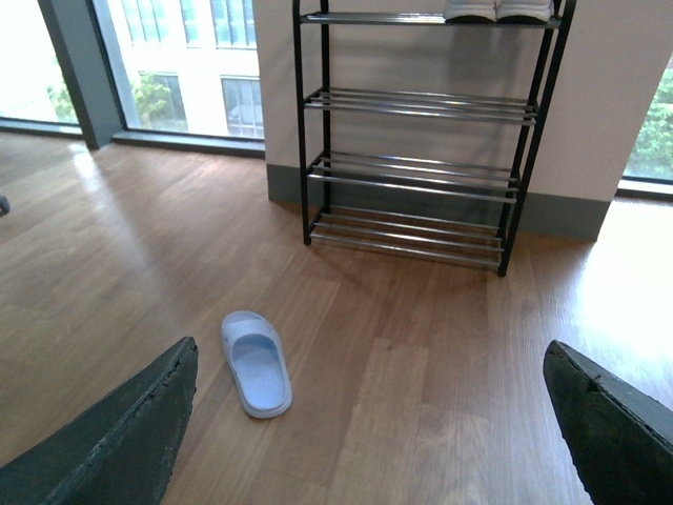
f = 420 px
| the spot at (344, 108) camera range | 0.955 meters. |
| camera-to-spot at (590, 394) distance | 0.082 meters. |
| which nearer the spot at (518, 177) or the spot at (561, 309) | The spot at (561, 309). |
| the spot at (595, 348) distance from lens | 0.792 meters. |
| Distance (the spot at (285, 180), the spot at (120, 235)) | 0.502 meters. |
